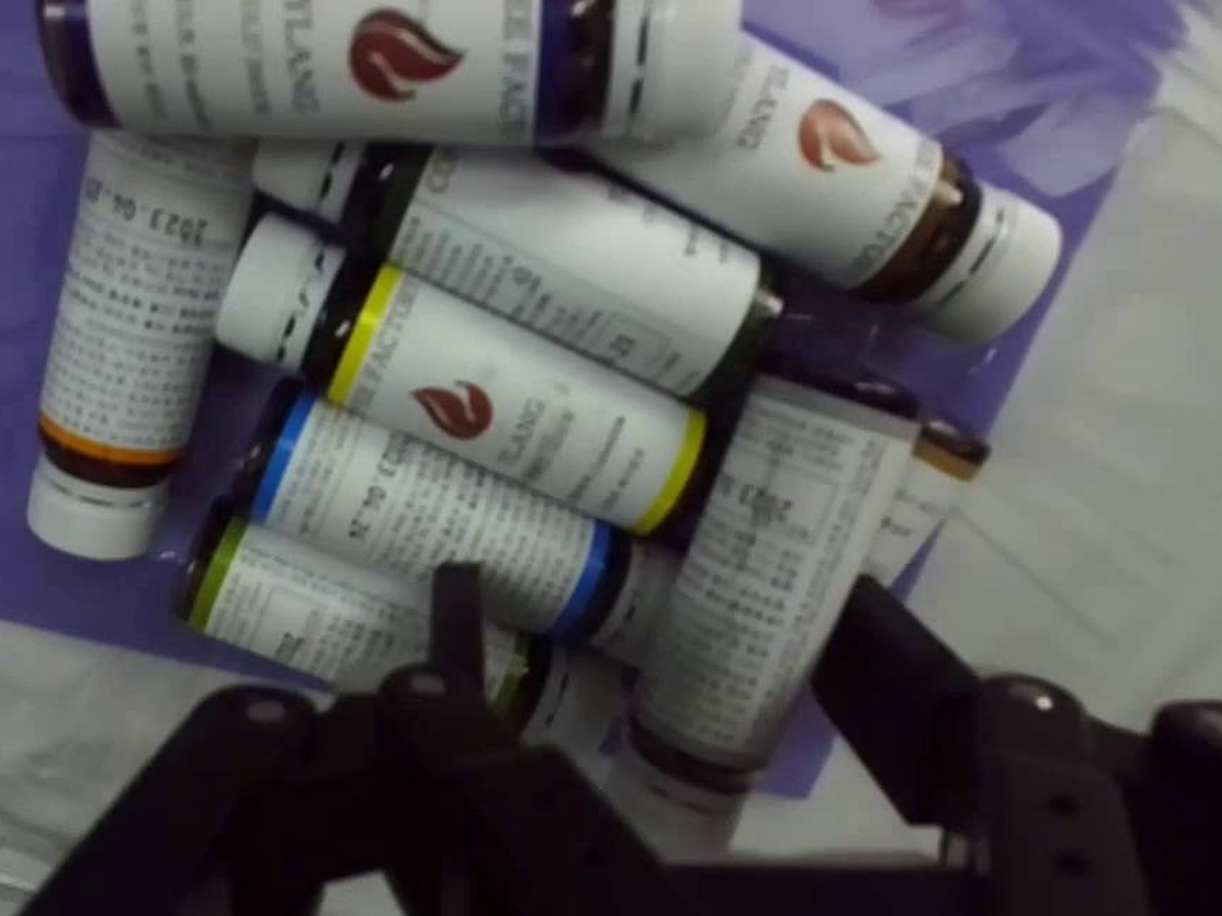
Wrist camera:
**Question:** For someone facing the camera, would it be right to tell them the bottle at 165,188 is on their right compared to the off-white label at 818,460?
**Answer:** yes

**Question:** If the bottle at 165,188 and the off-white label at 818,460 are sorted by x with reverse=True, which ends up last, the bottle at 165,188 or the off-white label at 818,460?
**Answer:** the bottle

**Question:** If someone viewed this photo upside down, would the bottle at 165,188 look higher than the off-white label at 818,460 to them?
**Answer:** no

